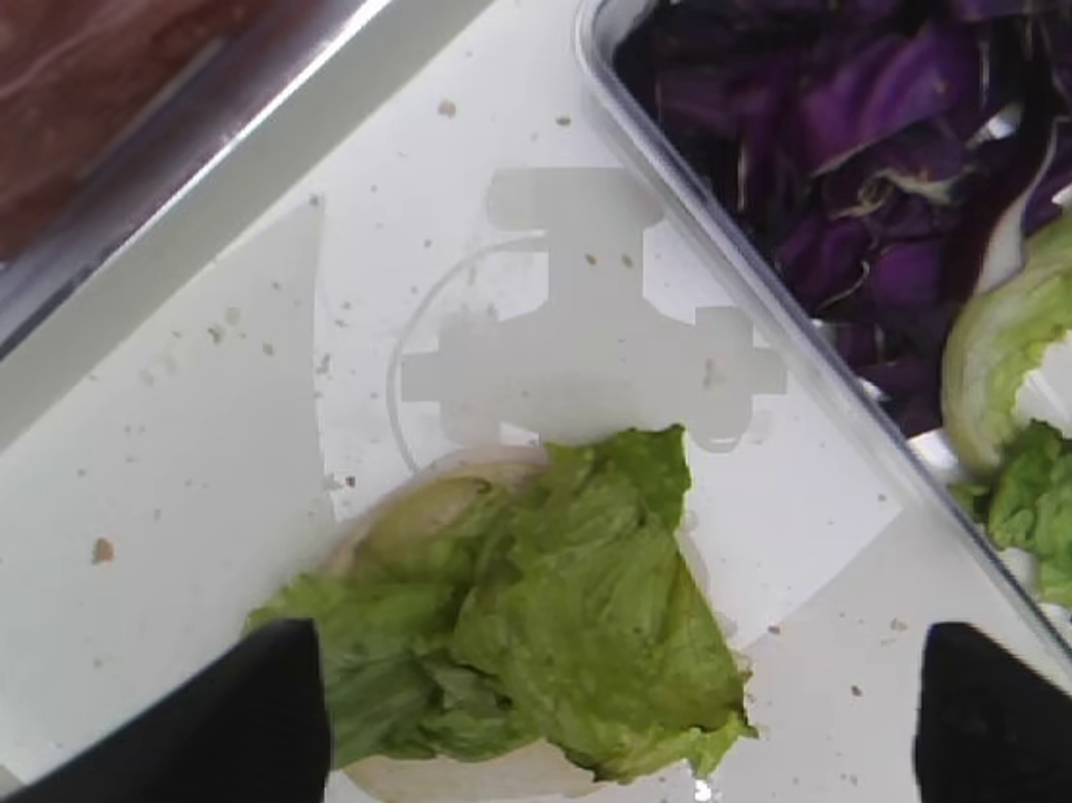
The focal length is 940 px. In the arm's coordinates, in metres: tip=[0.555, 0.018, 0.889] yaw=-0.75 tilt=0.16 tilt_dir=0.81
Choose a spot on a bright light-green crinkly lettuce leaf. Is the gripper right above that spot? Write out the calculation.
Bright light-green crinkly lettuce leaf: pixel (499, 618)
Spot straight below the gripper: (618, 512)
Gap right in the image ≈ -0.024 m
Gap up in the image ≈ -0.021 m
Image right, in the arm's axes = (cos(yaw), sin(yaw)) = (cos(-0.75), sin(-0.75)) = (0.732, -0.682)
Image up, in the arm's axes = (-sin(yaw), cos(yaw)) = (0.682, 0.732)
Move = gap right × image right + gap up × image up = -0.024 × (0.732, -0.682) + (-0.021) × (0.682, 0.732) = (-0.032, 0.001) m
Goal = tip + move = (0.555, 0.018) + (-0.032, 0.001) = (0.523, 0.019) m
Length of the move = √((-0.032)² + 0.001²) = 0.032 m
Lined up (within 0.02 m)? 0.032 ≥ 0.02, so no
